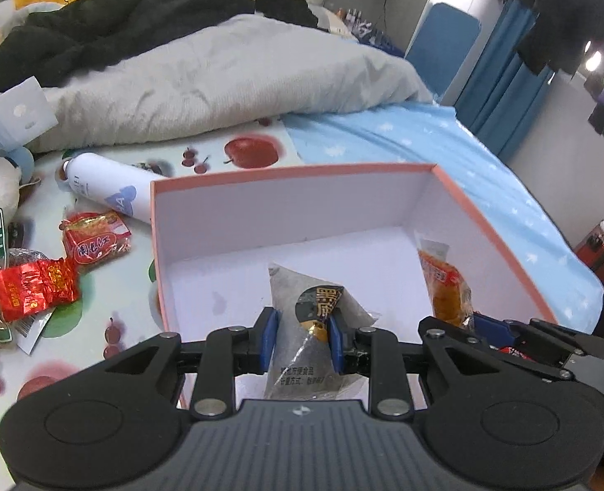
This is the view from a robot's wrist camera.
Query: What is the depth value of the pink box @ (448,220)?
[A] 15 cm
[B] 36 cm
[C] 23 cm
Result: [B] 36 cm
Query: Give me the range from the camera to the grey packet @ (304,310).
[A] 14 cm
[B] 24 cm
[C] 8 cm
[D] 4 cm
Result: [A] 14 cm
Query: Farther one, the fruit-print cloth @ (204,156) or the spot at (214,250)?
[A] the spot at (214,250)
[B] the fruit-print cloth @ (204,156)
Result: [B] the fruit-print cloth @ (204,156)
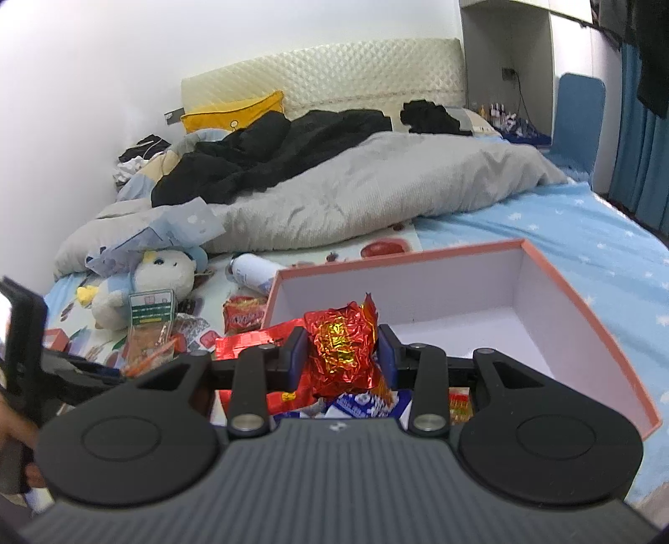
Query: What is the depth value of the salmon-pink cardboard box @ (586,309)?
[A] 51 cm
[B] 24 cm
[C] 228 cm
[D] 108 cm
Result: [B] 24 cm
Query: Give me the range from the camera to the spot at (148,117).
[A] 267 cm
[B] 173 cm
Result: [B] 173 cm
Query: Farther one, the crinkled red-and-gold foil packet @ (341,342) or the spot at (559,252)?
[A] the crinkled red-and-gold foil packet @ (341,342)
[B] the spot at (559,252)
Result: [B] the spot at (559,252)
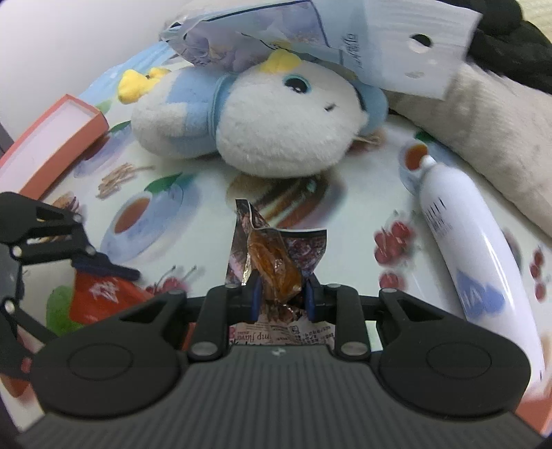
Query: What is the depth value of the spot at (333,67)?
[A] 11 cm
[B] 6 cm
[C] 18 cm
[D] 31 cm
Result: [C] 18 cm
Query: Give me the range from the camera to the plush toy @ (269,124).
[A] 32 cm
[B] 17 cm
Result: [B] 17 cm
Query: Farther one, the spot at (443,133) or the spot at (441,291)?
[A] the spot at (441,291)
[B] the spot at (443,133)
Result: [B] the spot at (443,133)
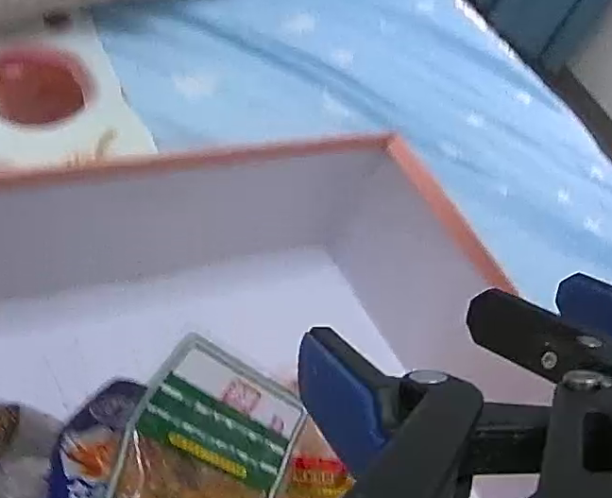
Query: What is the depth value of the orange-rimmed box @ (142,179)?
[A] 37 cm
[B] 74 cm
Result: [A] 37 cm
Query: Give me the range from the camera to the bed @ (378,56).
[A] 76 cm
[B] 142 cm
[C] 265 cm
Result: [A] 76 cm
